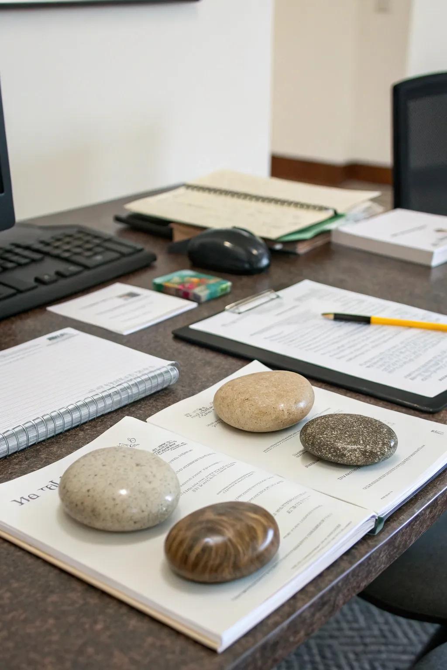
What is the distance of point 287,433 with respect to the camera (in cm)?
62

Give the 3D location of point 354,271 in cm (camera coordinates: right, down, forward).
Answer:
(19, -9, 106)

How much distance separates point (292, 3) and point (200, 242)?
3.90 meters

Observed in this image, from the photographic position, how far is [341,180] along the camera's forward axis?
15.3 ft

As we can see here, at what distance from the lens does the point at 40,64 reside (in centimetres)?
126

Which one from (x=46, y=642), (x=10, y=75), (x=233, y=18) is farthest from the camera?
(x=233, y=18)

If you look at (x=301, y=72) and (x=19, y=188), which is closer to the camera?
(x=19, y=188)

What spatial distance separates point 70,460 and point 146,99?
3.51ft

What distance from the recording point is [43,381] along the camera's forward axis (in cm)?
70

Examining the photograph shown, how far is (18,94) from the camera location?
125 cm

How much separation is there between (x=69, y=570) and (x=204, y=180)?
1.03m

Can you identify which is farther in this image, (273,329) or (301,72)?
(301,72)

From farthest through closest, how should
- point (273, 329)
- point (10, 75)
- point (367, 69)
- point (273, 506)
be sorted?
1. point (367, 69)
2. point (10, 75)
3. point (273, 329)
4. point (273, 506)

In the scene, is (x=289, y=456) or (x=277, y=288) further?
(x=277, y=288)

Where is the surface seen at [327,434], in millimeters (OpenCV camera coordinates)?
(81, 78, 575)

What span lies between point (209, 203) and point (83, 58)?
365 mm

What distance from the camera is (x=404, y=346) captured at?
0.80 m

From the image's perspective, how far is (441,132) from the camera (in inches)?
64.8

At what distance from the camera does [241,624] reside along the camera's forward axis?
411mm

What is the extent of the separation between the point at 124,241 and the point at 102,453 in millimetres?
602

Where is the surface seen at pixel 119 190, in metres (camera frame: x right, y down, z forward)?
(-0.21, -0.29, 1.50)

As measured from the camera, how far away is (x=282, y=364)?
74cm

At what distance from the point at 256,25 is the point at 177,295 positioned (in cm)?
97
